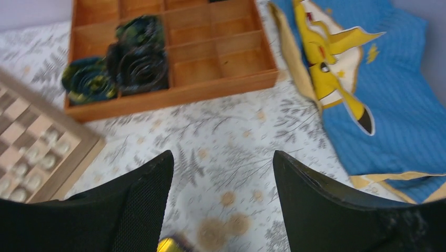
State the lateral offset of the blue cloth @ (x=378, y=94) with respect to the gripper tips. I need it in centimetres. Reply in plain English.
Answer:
I need to move sideways to line up with the blue cloth @ (x=378, y=94), and the move is 26.2 centimetres right.
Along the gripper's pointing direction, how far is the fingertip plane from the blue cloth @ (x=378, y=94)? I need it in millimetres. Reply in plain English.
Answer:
The axial distance from the jaws to the blue cloth @ (x=378, y=94) is 209 millimetres.
